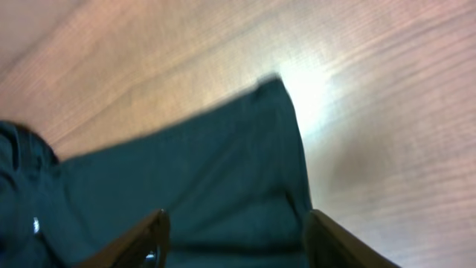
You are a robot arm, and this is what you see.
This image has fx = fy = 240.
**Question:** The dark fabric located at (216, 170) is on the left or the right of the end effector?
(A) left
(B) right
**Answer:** (A)

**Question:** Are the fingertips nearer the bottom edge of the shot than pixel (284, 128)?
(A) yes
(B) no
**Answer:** (A)

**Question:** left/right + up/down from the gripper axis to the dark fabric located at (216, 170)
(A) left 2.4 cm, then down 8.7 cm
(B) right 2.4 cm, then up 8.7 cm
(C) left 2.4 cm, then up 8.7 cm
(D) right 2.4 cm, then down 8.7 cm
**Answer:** (A)

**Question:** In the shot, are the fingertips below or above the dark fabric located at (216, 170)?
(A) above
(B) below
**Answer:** (B)

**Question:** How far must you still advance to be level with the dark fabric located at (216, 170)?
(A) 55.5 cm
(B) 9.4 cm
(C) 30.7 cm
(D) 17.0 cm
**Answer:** (D)

